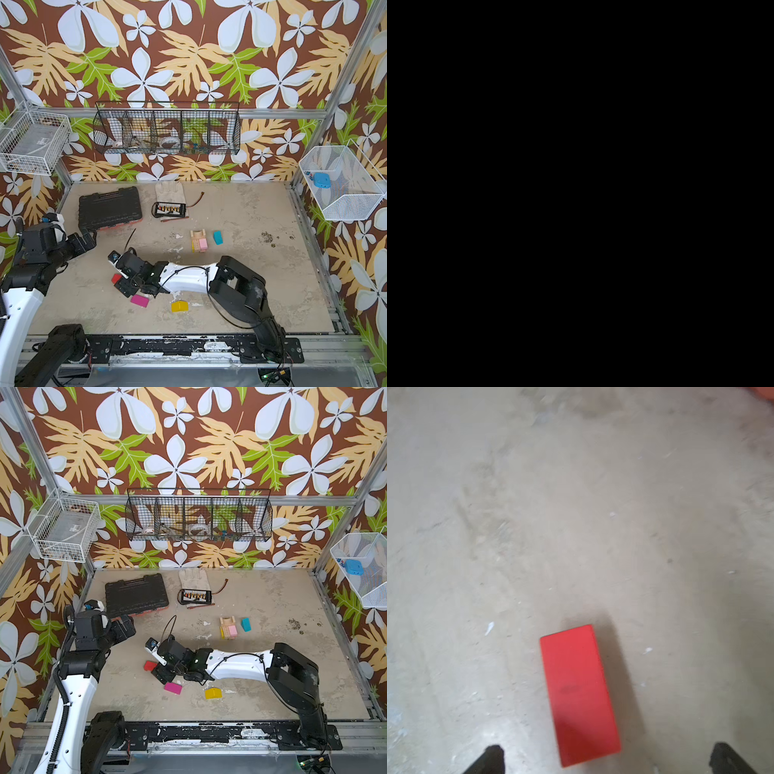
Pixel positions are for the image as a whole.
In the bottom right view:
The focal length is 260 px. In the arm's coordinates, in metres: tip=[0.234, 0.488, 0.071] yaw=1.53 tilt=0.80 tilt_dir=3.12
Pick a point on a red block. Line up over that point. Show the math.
Red block: pixel (577, 696)
Spot straight below the gripper: (603, 749)
Gap right in the image ~ -0.013 m
Gap up in the image ~ 0.022 m
Image right, in the arm's axes = (cos(yaw), sin(yaw)) = (cos(1.53), sin(1.53)) = (0.041, 0.999)
Image up, in the arm's axes = (-sin(yaw), cos(yaw)) = (-0.999, 0.041)
Move = gap right * image right + gap up * image up = -0.013 * (0.041, 0.999) + 0.022 * (-0.999, 0.041) = (-0.023, -0.012) m
Target = tip + move = (0.234, 0.488) + (-0.023, -0.012) = (0.211, 0.476) m
Length of the move = sqrt((-0.023)**2 + (-0.012)**2) = 0.026 m
Lined up to begin with (within 0.02 m)? 0.026 >= 0.02, so no
